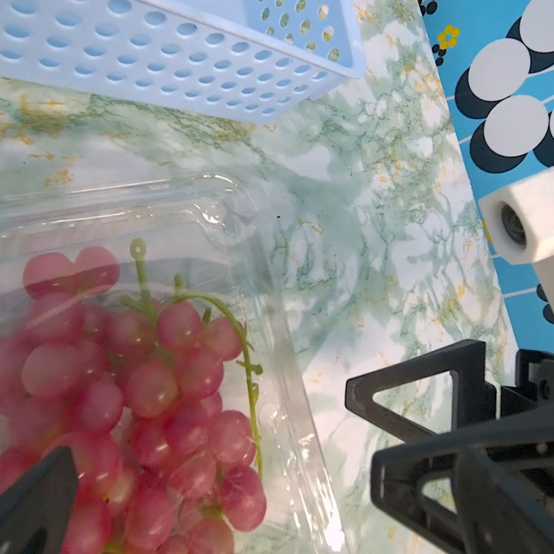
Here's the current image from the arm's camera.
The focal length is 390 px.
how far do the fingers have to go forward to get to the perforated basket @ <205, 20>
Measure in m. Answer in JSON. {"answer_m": 0.122}
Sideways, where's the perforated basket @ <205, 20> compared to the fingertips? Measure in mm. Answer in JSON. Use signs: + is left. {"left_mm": 21}
